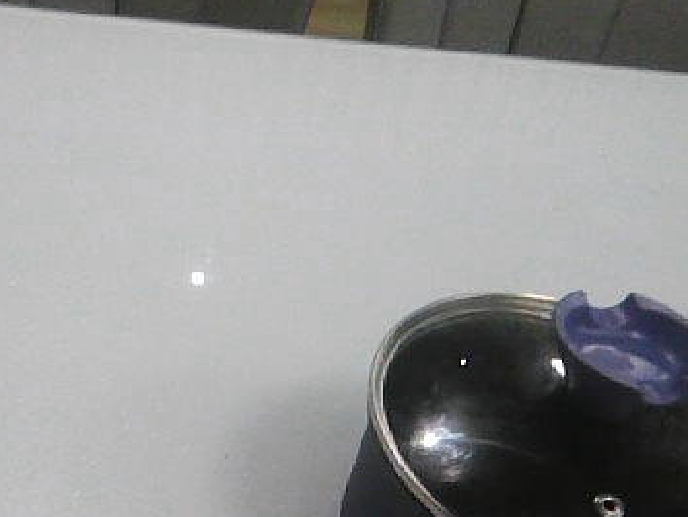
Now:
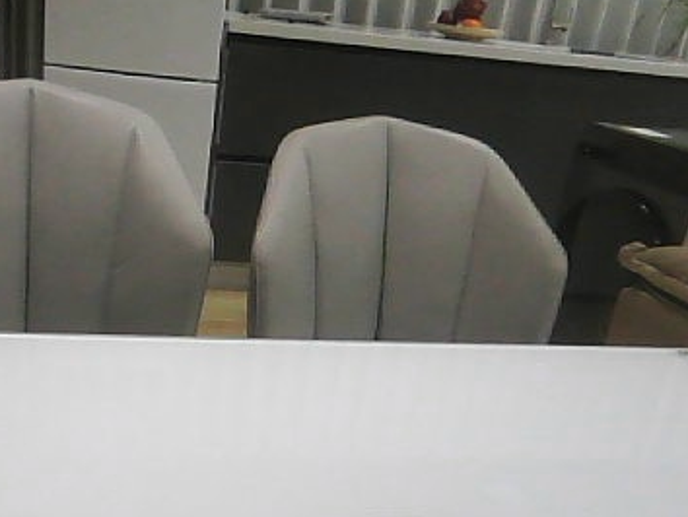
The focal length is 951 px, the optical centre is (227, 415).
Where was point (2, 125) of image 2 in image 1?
out of view
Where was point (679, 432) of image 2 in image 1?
out of view
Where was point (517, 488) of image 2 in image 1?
[652, 252]
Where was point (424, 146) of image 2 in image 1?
out of view
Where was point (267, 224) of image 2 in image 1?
out of view
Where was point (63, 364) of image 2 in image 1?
[153, 59]
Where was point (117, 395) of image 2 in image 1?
[211, 103]
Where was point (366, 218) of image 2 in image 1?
out of view
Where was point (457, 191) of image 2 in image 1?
out of view
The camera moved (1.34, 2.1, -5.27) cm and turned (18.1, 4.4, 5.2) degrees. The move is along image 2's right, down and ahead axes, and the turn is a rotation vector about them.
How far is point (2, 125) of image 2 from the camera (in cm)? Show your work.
In image 1: out of view, so can't triangulate
Depth ≈ 124.9 cm
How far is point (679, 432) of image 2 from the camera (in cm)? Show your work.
In image 1: out of view, so can't triangulate
Depth ≈ 85.7 cm
